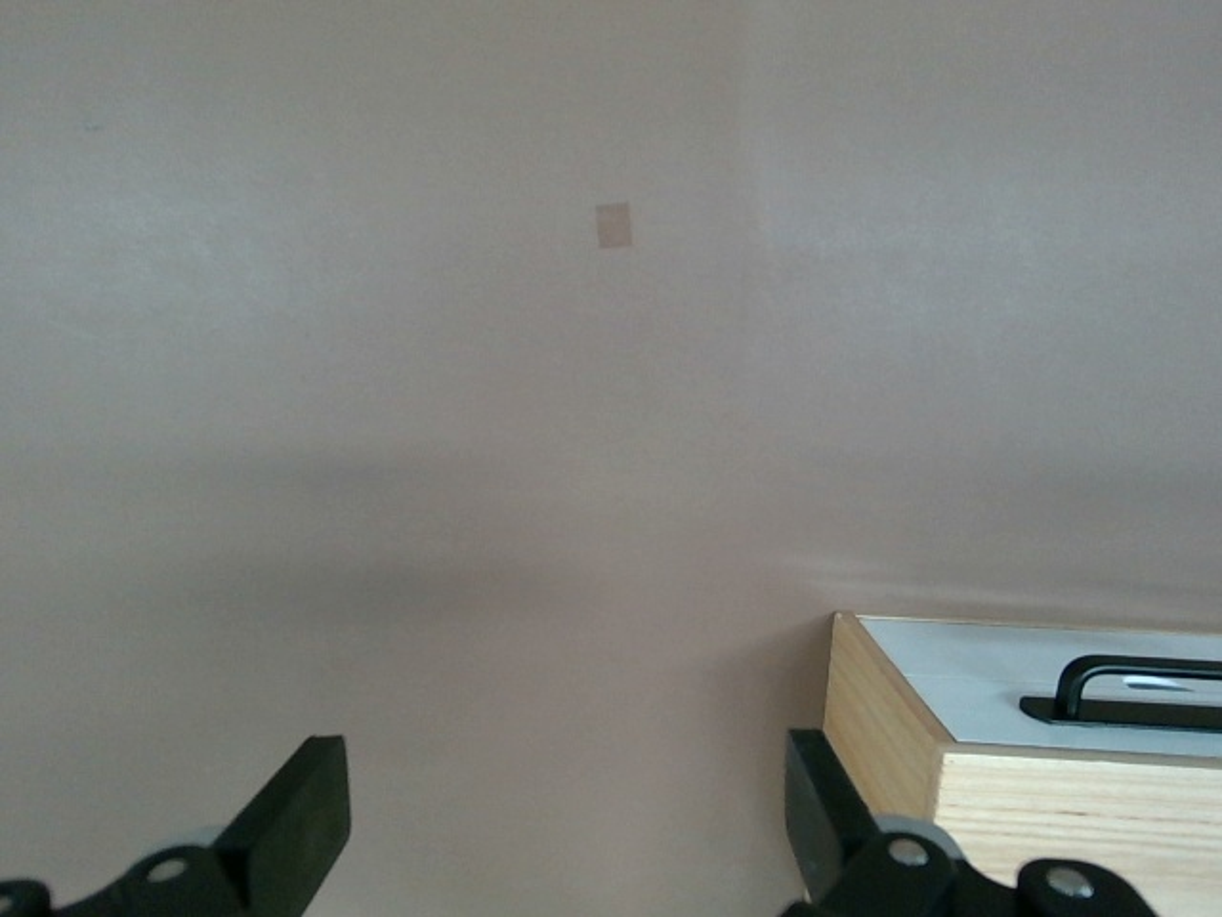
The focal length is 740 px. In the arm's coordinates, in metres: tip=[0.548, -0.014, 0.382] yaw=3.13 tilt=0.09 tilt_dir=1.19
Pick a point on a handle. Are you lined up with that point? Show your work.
Handle: at (1159, 715)
Going straight down, the gripper lands at: (619, 460)
Error right in the image ≈ 0.300 m
Error up in the image ≈ -0.122 m
Image right, in the arm's axes = (cos(yaw), sin(yaw)) = (cos(3.13), sin(3.13)) = (-1.000, 0.012)
Image up, in the arm's axes = (-sin(yaw), cos(yaw)) = (-0.012, -1.000)
Move = error right × image right + error up × image up = 0.300 × (-1.000, 0.012) + (-0.122) × (-0.012, -1.000) = (-0.299, 0.126) m
Target = tip + move = (0.548, -0.014) + (-0.299, 0.126) = (0.249, 0.112) m
Length of the move = √((-0.299)² + 0.126²) = 0.324 m
Lined up (within 0.02 m)? 0.324 ≥ 0.02, so no
